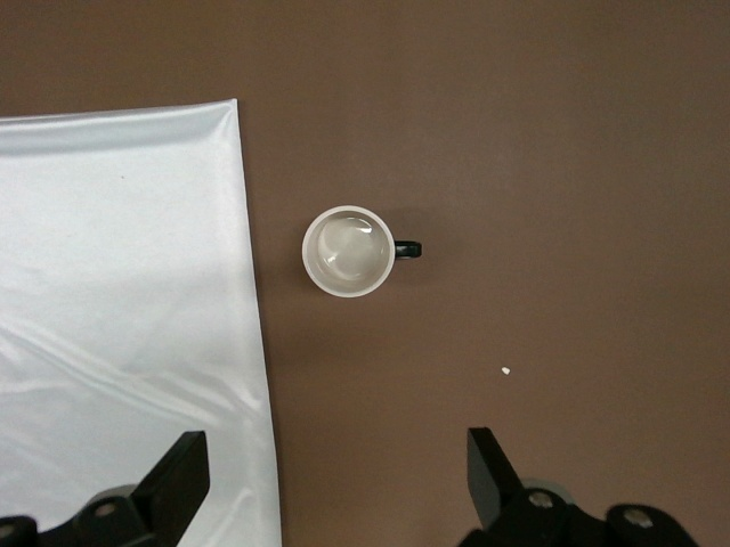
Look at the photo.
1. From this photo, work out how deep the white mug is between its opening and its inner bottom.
~8.0 cm
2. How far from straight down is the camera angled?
~7°
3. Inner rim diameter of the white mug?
~8.7 cm
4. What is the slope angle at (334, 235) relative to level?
~6°
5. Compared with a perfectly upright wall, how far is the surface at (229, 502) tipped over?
~89°
